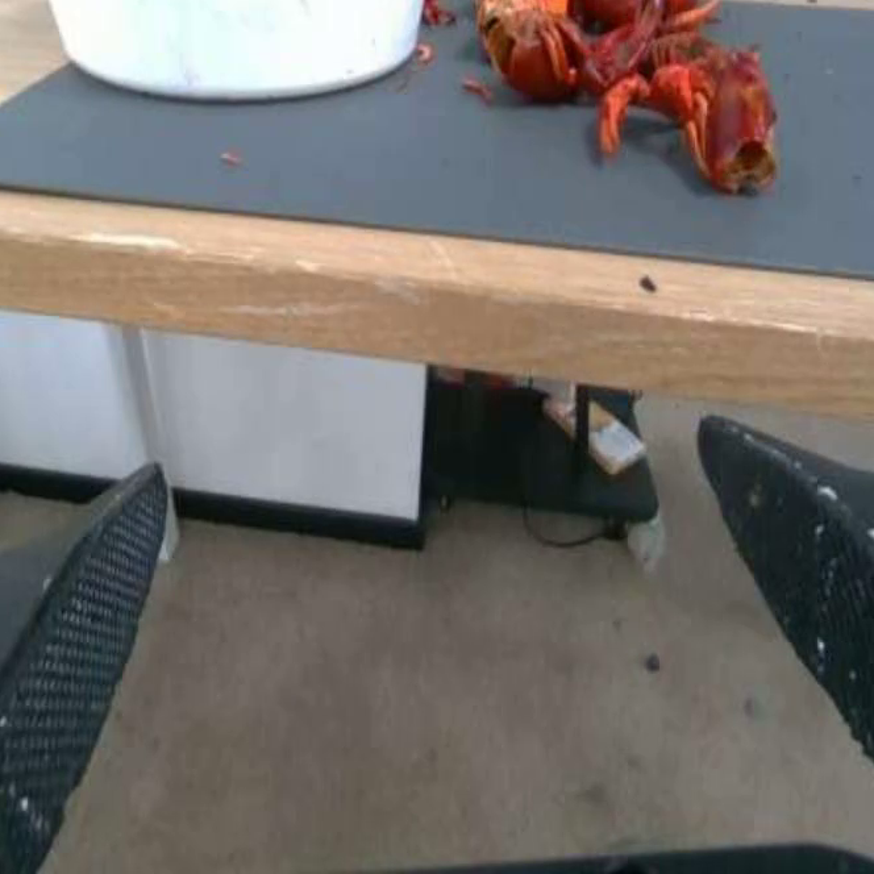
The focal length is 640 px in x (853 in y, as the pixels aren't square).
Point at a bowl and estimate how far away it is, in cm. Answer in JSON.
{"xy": [232, 3], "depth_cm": 25.9}
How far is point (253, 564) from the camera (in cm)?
115.1
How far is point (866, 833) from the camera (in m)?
0.876
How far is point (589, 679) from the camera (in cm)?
101.1
